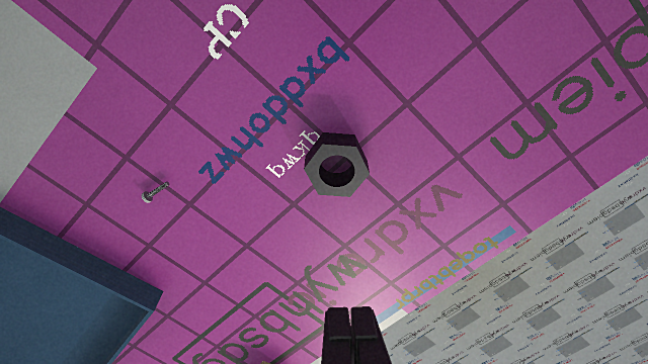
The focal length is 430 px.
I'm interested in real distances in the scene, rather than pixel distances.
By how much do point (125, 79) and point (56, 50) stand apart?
3.6cm

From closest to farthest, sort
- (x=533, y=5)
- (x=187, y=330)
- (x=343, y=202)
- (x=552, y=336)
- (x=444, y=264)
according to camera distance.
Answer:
(x=533, y=5) < (x=343, y=202) < (x=444, y=264) < (x=187, y=330) < (x=552, y=336)

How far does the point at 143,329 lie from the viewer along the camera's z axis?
1.077ft

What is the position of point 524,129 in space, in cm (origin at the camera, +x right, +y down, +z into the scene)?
(11.5, -3.0, 24.5)

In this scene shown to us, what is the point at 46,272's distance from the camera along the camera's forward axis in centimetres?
29.7

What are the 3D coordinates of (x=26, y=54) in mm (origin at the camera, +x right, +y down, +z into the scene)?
(-157, -68, 227)

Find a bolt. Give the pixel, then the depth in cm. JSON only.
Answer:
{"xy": [149, 195], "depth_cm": 26.4}

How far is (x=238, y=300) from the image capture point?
31.3cm

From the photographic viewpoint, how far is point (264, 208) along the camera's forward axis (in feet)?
0.897

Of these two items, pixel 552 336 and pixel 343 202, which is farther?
pixel 552 336

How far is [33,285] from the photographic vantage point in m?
0.304

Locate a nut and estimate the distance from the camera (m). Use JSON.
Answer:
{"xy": [341, 179], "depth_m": 0.252}

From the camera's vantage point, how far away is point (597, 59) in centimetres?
22.5

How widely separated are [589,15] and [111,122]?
0.261 meters

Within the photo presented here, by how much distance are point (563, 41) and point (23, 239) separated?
0.333 metres

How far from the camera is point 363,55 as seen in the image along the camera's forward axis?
0.740ft

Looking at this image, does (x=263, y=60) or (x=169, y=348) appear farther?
(x=169, y=348)

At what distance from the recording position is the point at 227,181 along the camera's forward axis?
0.866 feet

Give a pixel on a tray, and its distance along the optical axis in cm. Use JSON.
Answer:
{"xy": [63, 301], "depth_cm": 31.1}
